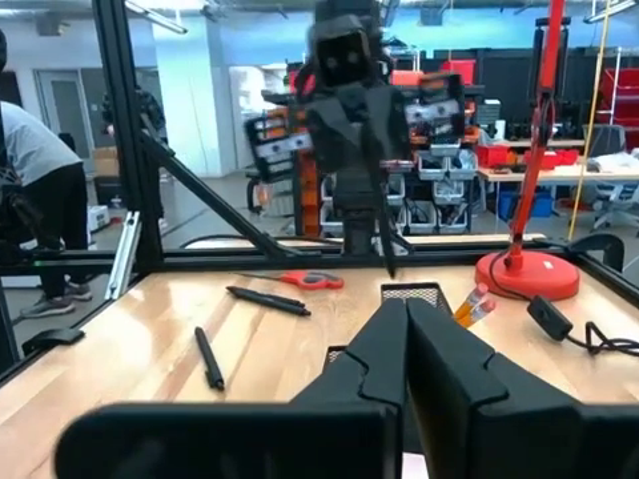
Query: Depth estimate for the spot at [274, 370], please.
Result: 45.6 cm.
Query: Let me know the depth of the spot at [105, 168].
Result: 437.7 cm.
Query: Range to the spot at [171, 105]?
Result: 497.4 cm.
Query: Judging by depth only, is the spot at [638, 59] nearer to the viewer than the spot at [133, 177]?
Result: No.
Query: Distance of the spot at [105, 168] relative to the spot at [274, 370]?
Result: 449.1 cm.
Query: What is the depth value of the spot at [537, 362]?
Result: 43.1 cm.
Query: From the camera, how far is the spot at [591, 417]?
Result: 3.1 cm.
